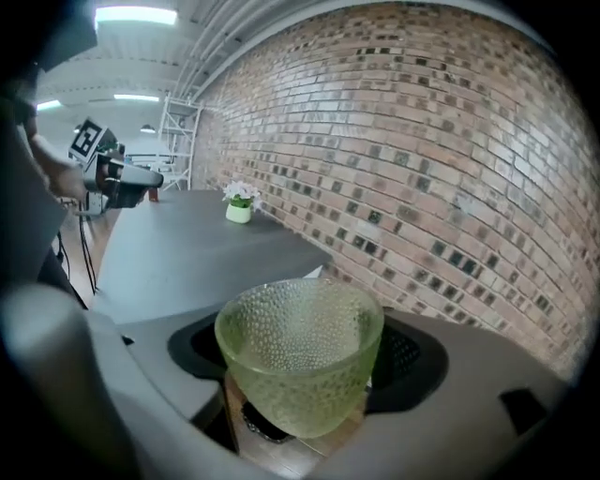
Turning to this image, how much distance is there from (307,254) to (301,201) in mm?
280

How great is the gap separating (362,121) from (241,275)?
28.09 inches

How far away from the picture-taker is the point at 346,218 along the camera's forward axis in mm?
575

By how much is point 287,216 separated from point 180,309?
0.639m

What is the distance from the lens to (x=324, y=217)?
0.637m

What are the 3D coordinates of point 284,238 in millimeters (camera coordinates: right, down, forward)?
(-78, 14, 671)

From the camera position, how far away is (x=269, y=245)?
0.579m

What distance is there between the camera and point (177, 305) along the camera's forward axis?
0.765ft

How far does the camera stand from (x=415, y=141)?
1.166 ft

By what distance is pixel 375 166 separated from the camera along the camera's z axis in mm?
465

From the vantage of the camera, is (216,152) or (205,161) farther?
(205,161)

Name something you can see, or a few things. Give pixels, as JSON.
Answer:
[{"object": "pale green dimpled glass cup", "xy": [301, 356]}, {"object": "bin", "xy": [264, 427]}]

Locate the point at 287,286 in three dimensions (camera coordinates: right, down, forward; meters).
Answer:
(-0.011, 0.040, 0.107)

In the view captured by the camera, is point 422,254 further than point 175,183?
No

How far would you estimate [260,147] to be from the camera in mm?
830

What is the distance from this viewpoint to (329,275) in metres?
0.670

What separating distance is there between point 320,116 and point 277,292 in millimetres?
761

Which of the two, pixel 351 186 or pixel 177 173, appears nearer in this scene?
pixel 351 186
